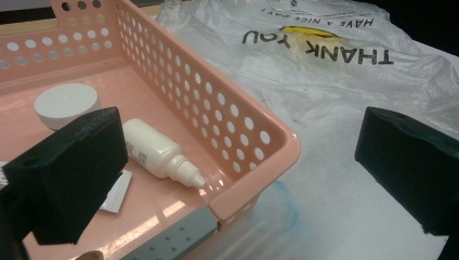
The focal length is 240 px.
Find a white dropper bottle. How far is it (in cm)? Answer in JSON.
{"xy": [154, 150], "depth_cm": 17.9}
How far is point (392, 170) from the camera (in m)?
0.070
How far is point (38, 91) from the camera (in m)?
0.250
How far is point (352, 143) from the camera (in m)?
0.249
